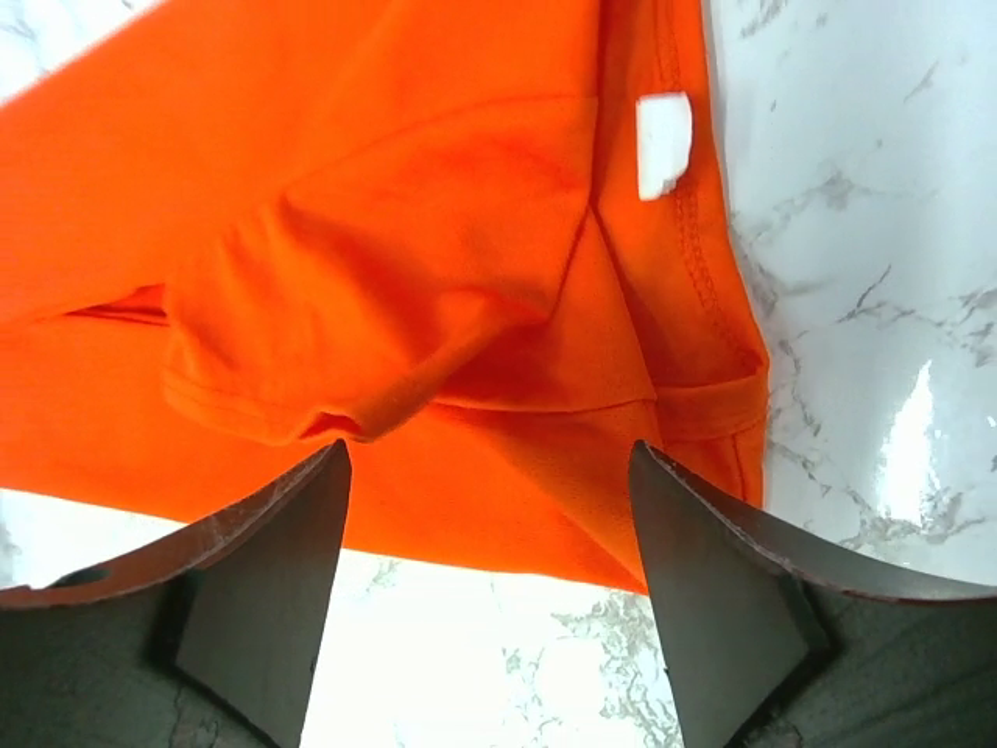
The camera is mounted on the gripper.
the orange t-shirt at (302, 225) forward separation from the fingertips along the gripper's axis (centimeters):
9.5
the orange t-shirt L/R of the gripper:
left
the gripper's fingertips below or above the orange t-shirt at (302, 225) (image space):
below
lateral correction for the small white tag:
right
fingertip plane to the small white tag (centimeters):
8.1
